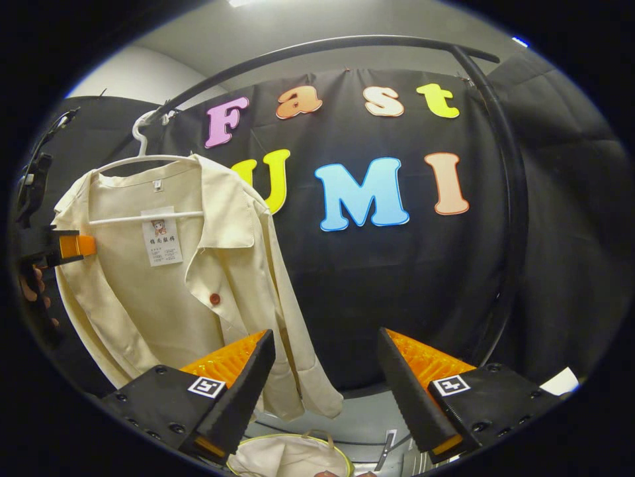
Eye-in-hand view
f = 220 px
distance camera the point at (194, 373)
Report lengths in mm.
Relative to the camera, the point at (194, 373) sits at a depth of 71 mm.

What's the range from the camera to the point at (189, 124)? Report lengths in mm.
From the lens, the point at (189, 124) is about 920 mm away.

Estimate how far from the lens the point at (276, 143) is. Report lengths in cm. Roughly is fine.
The depth of the point at (276, 143) is 84 cm.

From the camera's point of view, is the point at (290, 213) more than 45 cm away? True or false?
True

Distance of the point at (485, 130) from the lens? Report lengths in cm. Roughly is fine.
In this image, the depth of the point at (485, 130) is roughly 60 cm.

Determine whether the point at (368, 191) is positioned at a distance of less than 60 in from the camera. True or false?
True

